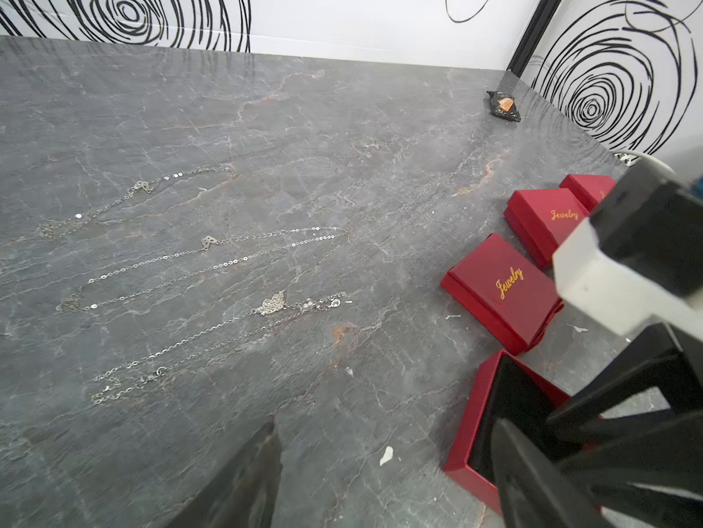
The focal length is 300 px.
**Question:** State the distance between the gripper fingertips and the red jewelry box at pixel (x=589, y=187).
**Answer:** approximately 41.9 centimetres

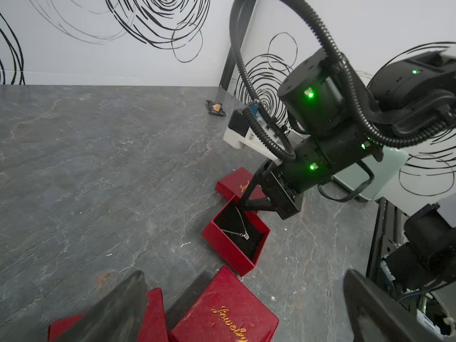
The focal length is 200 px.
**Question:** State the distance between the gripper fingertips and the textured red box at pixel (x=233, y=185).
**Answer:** approximately 29.7 centimetres

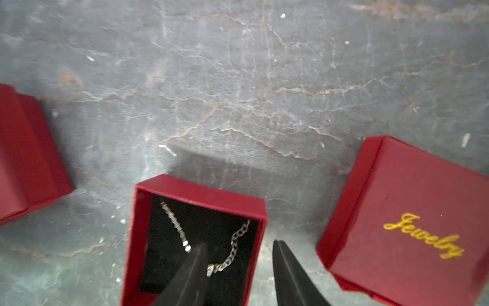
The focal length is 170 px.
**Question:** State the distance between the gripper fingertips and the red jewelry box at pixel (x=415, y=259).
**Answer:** approximately 10.3 centimetres

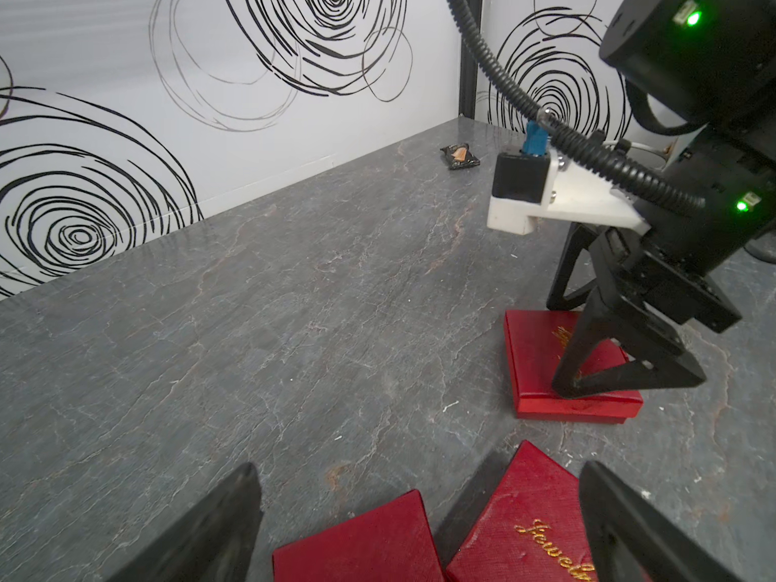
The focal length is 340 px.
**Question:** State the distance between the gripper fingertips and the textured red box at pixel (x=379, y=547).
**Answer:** approximately 12.4 centimetres

